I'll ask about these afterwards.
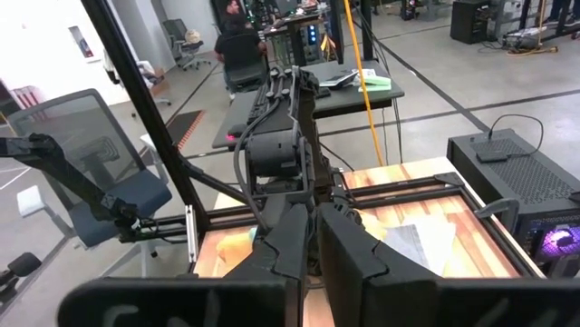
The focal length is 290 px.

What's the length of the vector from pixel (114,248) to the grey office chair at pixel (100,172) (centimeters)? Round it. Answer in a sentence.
Going straight from pixel (114,248) to the grey office chair at pixel (100,172) covers 76 centimeters.

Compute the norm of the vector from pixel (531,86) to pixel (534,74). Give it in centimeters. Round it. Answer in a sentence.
The real-world distance between pixel (531,86) and pixel (534,74) is approximately 43 centimeters.

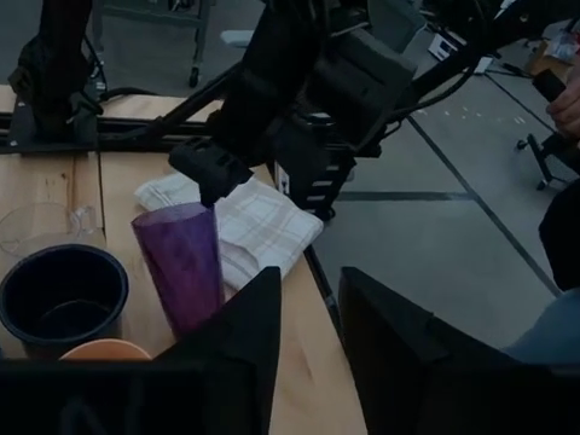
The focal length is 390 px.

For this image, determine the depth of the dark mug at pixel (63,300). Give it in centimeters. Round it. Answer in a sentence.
Measured from the camera, the dark mug at pixel (63,300) is 38 centimeters away.

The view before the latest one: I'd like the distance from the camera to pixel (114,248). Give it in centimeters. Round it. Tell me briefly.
Pixel (114,248) appears at a camera distance of 219 centimeters.

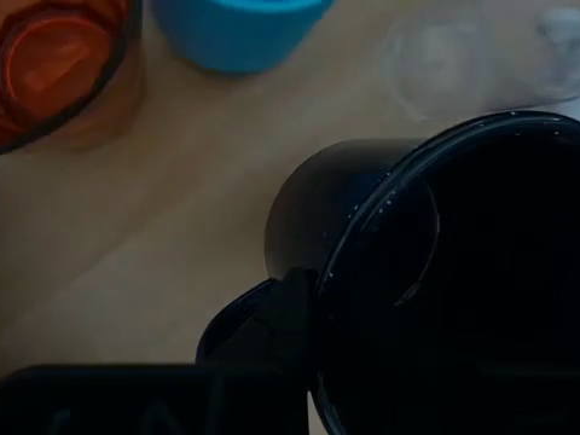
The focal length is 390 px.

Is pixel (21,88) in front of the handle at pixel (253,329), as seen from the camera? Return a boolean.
False

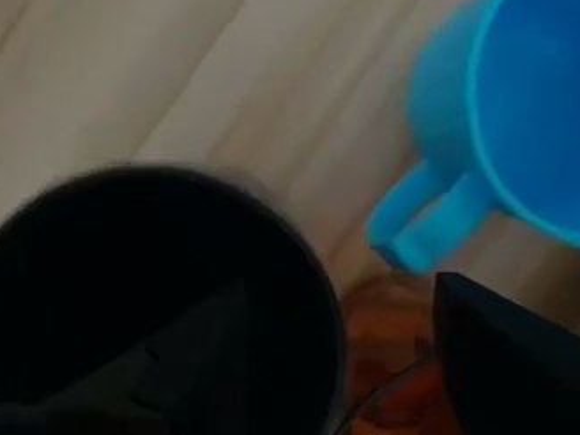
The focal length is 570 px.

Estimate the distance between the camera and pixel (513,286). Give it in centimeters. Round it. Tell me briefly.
The depth of pixel (513,286) is 24 centimeters.

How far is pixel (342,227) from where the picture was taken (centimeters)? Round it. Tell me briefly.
The camera sees pixel (342,227) at a depth of 24 centimeters.

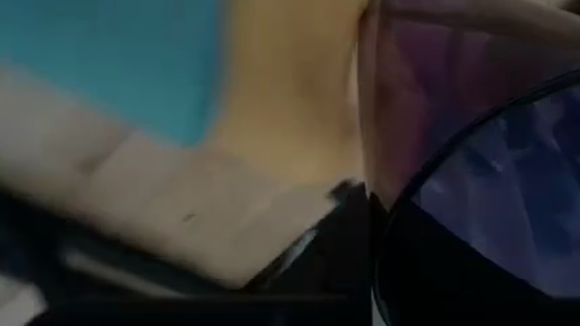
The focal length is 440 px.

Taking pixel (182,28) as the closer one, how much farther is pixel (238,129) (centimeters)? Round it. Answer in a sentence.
How much farther pixel (238,129) is than pixel (182,28) from the camera: 3 centimeters.

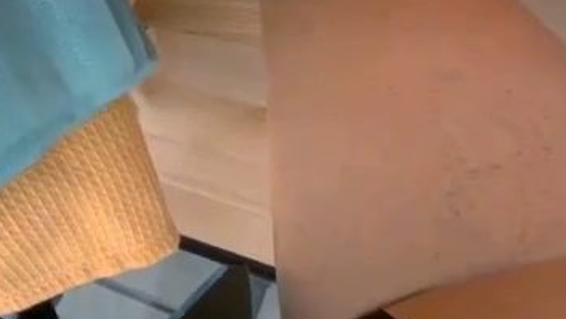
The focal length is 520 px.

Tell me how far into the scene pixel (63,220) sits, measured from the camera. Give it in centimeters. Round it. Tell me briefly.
Pixel (63,220) has a depth from the camera of 17 centimeters.

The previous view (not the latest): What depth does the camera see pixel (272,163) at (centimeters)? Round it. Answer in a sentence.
The estimated depth of pixel (272,163) from the camera is 18 centimeters.

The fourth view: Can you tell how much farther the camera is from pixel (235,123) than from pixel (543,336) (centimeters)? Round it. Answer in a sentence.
From the viewpoint, pixel (235,123) is farther than pixel (543,336) by approximately 15 centimeters.

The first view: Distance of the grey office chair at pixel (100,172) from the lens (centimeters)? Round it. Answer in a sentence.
The depth of the grey office chair at pixel (100,172) is 173 centimeters.

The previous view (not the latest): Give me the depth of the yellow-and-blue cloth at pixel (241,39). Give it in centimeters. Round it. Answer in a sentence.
The camera is separated from the yellow-and-blue cloth at pixel (241,39) by 18 centimeters.

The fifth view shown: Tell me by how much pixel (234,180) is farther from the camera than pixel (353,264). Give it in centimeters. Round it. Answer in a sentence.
The depth of pixel (234,180) minus the depth of pixel (353,264) comes out to 34 centimeters.

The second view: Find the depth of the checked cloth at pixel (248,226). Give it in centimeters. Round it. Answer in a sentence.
The distance between the lens and the checked cloth at pixel (248,226) is 61 centimeters.

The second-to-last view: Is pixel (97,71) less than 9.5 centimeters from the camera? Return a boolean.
False

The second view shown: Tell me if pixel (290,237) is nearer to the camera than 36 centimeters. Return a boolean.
False

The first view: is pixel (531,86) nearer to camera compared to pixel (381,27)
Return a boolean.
True

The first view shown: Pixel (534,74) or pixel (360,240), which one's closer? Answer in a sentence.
Between pixel (360,240) and pixel (534,74), the one more in the foreground is pixel (360,240).

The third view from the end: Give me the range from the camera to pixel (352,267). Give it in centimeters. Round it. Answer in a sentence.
From where the picture was taken, pixel (352,267) is about 24 centimeters away.

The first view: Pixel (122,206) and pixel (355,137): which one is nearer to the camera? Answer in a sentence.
In the depth comparison of pixel (122,206) and pixel (355,137), the closer one is pixel (122,206).

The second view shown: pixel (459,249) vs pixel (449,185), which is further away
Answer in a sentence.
Of pixel (459,249) and pixel (449,185), the one sitting further away is pixel (449,185).

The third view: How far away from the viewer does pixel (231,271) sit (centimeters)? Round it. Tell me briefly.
Looking through the camera, pixel (231,271) is about 22 centimeters away.

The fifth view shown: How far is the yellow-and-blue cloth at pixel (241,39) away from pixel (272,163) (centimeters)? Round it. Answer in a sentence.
Measured in 3D, the distance from the yellow-and-blue cloth at pixel (241,39) to pixel (272,163) is 5 centimeters.

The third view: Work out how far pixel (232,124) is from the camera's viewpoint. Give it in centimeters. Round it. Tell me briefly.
The depth of pixel (232,124) is 21 centimeters.

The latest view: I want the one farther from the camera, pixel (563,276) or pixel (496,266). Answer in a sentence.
Of pixel (563,276) and pixel (496,266), the more remote from the camera is pixel (563,276).

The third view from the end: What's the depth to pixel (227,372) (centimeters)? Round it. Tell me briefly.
The distance from the camera to pixel (227,372) is 8 centimeters.

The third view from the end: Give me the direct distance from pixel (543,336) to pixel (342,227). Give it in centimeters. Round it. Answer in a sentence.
In the real scene, pixel (543,336) and pixel (342,227) are separated by 16 centimeters, point to point.

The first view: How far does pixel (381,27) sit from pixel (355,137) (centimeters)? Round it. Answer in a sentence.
A straight line from pixel (355,137) to pixel (381,27) would be 452 centimeters long.

